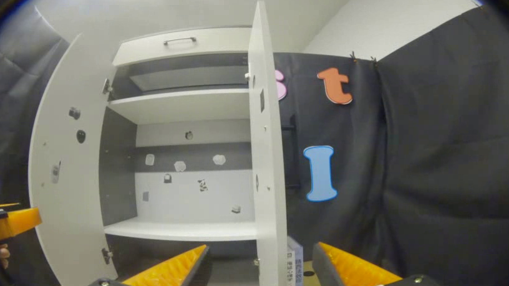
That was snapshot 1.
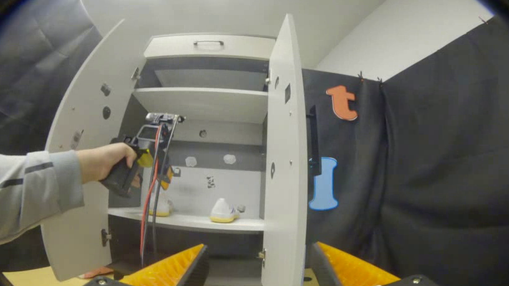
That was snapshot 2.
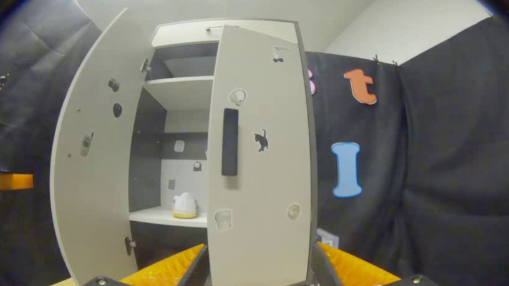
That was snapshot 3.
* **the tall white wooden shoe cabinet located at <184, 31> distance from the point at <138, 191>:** 64.3 cm
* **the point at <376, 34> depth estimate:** 131.9 cm
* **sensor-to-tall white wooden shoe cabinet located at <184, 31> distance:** 59.4 cm
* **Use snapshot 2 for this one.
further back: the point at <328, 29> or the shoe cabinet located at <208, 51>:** the point at <328, 29>
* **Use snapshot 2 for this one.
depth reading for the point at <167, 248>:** 63.9 cm
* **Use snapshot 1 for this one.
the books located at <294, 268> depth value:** 51.6 cm
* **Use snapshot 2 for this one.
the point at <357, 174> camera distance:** 101.6 cm
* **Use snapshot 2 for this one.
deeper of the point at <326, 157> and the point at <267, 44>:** the point at <326, 157>
